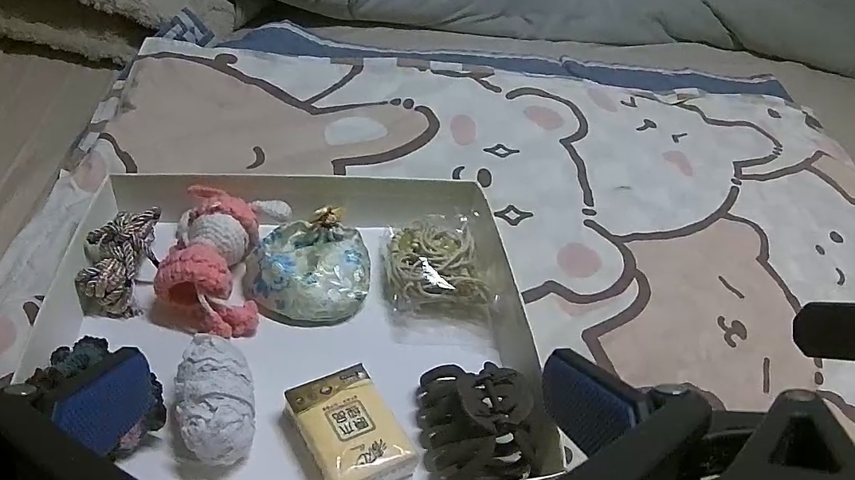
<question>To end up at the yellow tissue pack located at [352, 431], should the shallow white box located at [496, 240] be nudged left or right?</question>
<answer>Left</answer>
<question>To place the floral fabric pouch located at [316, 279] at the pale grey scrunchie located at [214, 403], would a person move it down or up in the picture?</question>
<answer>Down</answer>
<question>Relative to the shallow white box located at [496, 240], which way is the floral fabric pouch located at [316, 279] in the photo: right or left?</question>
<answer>Left</answer>
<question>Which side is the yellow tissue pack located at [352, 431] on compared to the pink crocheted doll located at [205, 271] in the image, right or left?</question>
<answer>Right</answer>
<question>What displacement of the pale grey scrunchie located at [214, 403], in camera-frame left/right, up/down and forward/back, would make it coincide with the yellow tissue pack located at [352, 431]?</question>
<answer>3.0 inches to the right / 0.7 inches down / 0.2 inches forward</answer>
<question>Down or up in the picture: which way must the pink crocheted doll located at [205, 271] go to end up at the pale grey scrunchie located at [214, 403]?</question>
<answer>Down</answer>
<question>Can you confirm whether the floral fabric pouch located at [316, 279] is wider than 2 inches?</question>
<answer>Yes</answer>
